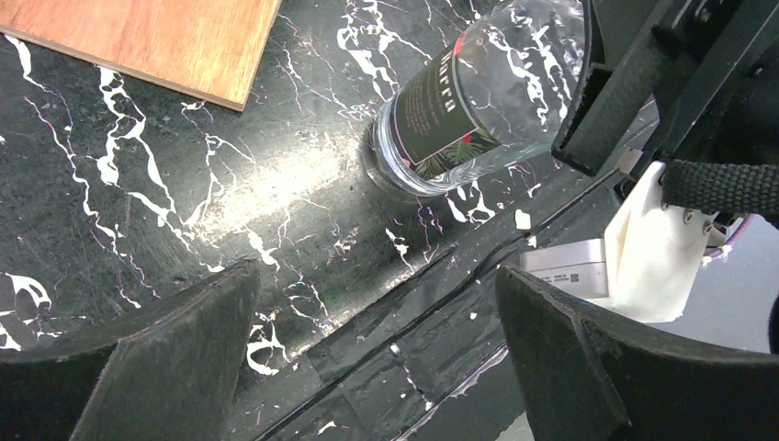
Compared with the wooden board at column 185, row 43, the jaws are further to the right in the image.
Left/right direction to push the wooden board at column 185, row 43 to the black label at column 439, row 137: right.
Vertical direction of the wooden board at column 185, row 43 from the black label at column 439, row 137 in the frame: up
